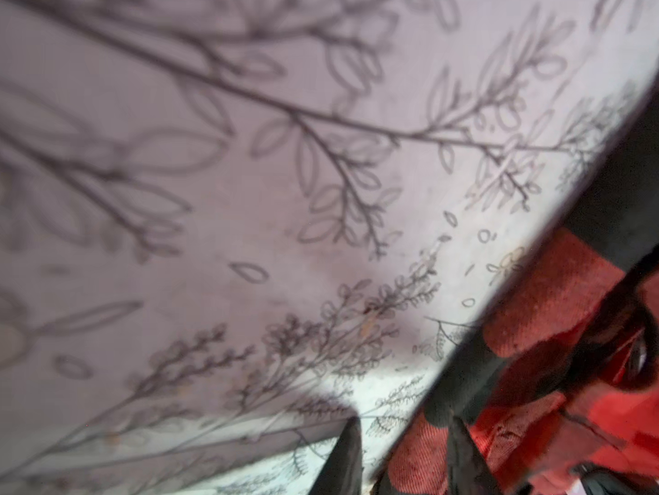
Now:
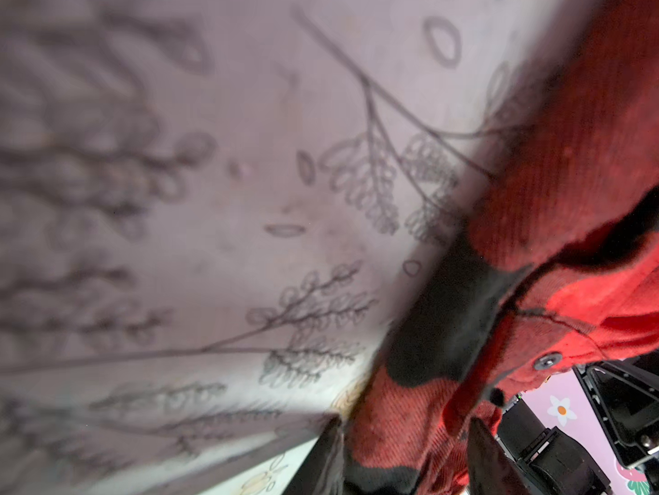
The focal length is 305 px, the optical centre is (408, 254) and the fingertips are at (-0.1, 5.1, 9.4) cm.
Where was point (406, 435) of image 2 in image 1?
[432, 466]
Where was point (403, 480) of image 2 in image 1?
out of view
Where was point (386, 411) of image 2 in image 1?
[422, 446]
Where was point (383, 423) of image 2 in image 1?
[419, 455]
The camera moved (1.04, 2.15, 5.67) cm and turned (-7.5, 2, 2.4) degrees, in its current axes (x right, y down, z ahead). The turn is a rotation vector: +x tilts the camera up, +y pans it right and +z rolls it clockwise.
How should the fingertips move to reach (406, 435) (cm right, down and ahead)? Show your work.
Match in image 1: (432, 466)
Lens distortion: small
With the camera's turn undone = (432, 466) rotated by (7.5, -2, -2.4) degrees = (427, 410)
Shift in y = 410 − 435 = -25 px
Pixels from centre = 410 − 254 = 156 px
Depth = (focal length × move down − pixels from centre × move ahead) ÷ shift = (305 × 2.15 − 156 × 5.67) ÷ (-25) = (655.75 − 884.52) ÷ (-25) = -228.77 ÷ (-25) = 9.2 cm
Right of the camera ≈ -0.1 cm
Down from the camera ≈ 5.0 cm
Offset = (right, down, depth) − fingertips = (-0.1, 5.0, 9.2) − (-0.1, 5.1, 9.4) = (0.0, -0.1, -0.2) cm
Would the fingertips close on that exact spot? yes
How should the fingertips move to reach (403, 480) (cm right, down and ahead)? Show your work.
Match in image 1: out of view, so can't triangulate
Estimated depth ≈ 9.7 cm
Right of the camera ≈ -0.1 cm
Down from the camera ≈ 6.7 cm
Offset = (right, down, depth) − fingertips = (-0.1, 6.7, 9.7) − (-0.1, 5.1, 9.4) = (0.0, 1.6, 0.3) cm
Would the fingertips close on that exact spot? maybe
